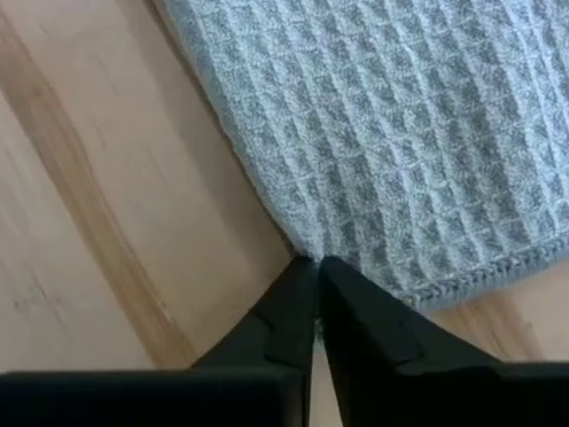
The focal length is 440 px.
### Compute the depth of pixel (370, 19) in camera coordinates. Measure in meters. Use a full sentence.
The estimated depth of pixel (370, 19) from the camera is 0.11 m.

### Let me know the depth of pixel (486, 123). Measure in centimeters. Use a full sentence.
The z-distance from the camera to pixel (486, 123) is 11 cm.

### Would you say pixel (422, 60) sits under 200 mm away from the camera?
yes

